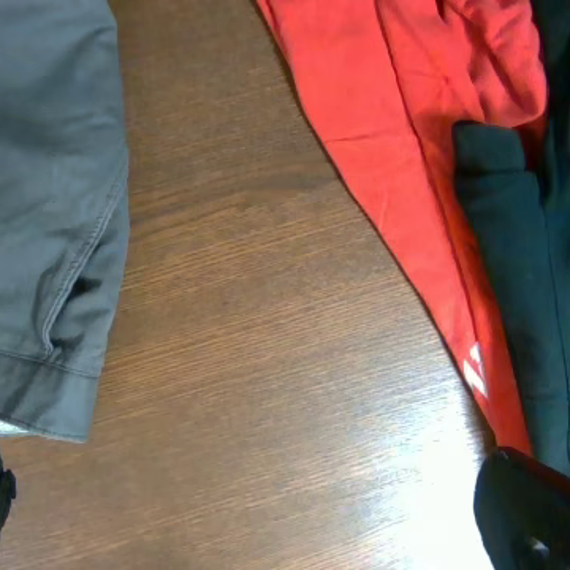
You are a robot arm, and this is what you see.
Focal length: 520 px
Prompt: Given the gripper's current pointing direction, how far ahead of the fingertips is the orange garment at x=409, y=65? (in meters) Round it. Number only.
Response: 0.27

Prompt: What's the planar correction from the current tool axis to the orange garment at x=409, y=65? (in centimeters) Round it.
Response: right 10, up 6

